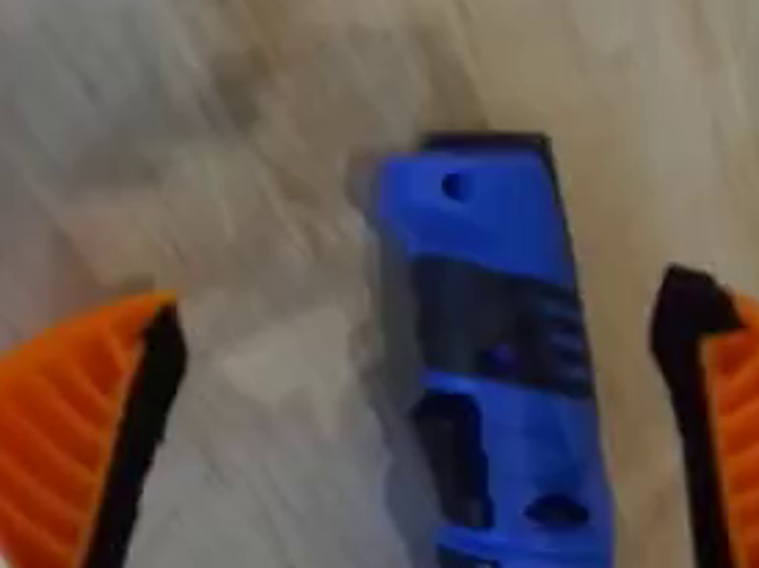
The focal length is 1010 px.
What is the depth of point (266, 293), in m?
0.238
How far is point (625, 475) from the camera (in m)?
0.329
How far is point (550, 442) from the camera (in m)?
0.230
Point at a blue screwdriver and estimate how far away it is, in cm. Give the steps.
Position in the image: (500, 508)
Endpoints: (432, 489), (602, 463)
Size in the image = √((602 - 432)² + (489 - 463)²) = 172 px
Actual size ≈ 4.0 cm
Depth = focal length · actual size / size in the image = 1010 · 4.0 / 172 = 23.5 cm
